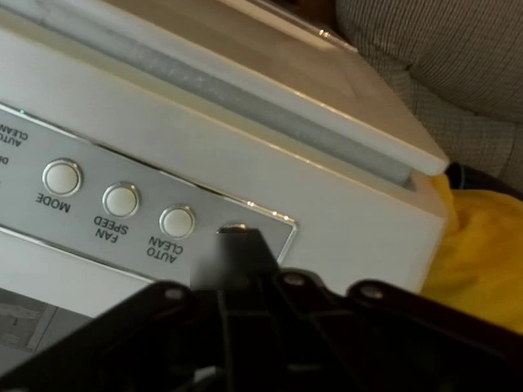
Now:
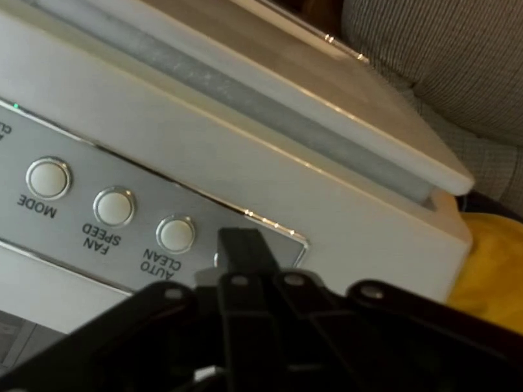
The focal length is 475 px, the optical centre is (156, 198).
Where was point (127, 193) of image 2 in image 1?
[132, 187]
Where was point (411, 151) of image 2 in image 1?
[387, 138]
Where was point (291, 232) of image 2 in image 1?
[284, 217]
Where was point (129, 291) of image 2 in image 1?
[137, 276]
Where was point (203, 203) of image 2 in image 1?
[200, 193]
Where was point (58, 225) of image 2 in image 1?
[72, 218]
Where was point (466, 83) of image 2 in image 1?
[460, 63]
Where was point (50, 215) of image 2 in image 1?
[65, 210]
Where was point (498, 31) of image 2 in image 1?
[489, 11]
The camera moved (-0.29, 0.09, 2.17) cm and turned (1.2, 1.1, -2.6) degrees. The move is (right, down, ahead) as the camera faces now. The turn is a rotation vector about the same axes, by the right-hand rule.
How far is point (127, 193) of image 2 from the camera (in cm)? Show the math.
Same point in image 1: (132, 187)
Lens distortion: small
With the camera's turn undone = (132, 187) rotated by (-1.2, -1.1, 2.6) degrees = (123, 196)
Parallax in x = 123 - 127 = -4 px, too small to triangulate
Estimated depth ~ 17.2 cm
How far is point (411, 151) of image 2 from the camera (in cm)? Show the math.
Same point in image 1: (387, 138)
Lens distortion: small
With the camera's turn undone = (387, 138) rotated by (-1.2, -1.1, 2.6) degrees = (378, 159)
Parallax in x = 378 - 411 = -33 px
Pixels from centre = 378 - 156 = 222 px
Depth = (focal length * move right - pixels from centre * move ahead) / parallax = (475 * (-0.29) - 222 * 2.17) / (-33) = (-137.75 - 481.74) / (-33) = -619.49 / (-33) = 18.8 cm
